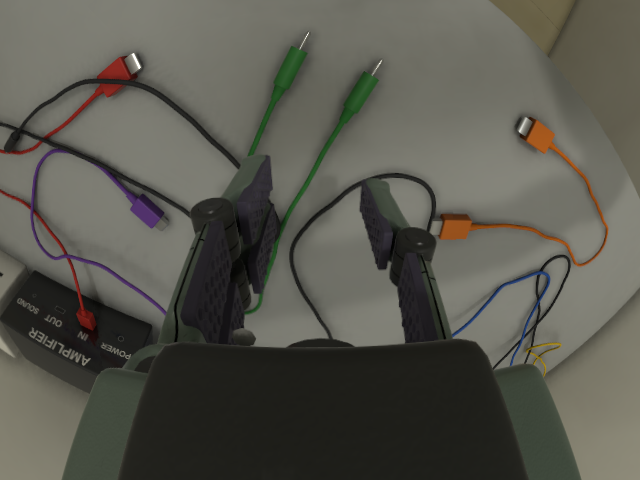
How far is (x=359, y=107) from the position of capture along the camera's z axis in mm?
179

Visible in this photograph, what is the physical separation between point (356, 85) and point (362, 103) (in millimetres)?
13

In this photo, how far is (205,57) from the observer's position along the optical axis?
0.534 ft

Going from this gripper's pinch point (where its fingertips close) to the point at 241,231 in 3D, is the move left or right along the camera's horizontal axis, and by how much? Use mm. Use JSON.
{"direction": "left", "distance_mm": 27}

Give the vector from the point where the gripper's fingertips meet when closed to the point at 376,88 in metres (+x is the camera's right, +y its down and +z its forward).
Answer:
(0.040, -0.092, 0.048)

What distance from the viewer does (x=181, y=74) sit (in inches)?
6.63

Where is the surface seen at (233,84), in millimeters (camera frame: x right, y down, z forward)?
(-60, -107, 176)

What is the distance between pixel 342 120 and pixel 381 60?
0.05 m

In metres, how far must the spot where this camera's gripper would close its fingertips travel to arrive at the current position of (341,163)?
0.10

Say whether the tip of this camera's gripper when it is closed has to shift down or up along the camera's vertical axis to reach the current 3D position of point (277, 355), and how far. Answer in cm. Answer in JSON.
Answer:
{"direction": "down", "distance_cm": 2.2}

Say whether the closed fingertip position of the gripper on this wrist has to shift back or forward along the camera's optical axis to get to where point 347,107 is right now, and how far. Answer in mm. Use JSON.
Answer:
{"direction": "forward", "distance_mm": 47}

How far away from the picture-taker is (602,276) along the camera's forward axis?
307mm

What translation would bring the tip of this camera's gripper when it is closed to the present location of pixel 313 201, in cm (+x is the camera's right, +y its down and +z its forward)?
(-0.4, -1.9, 10.2)

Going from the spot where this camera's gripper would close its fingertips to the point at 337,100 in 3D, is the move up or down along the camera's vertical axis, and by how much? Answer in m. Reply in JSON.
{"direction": "up", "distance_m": 0.084}

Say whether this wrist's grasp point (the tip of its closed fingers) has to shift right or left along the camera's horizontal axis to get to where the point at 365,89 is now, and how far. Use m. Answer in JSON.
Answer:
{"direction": "right", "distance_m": 0.031}

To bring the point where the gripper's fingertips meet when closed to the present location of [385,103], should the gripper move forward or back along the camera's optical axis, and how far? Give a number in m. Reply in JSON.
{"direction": "forward", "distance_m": 0.054}

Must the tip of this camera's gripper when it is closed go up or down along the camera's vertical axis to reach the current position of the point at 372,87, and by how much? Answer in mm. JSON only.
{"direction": "up", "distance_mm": 87}

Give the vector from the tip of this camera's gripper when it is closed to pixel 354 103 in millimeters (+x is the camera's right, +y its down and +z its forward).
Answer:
(24, -77, 44)

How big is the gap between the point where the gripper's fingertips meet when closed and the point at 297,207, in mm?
107
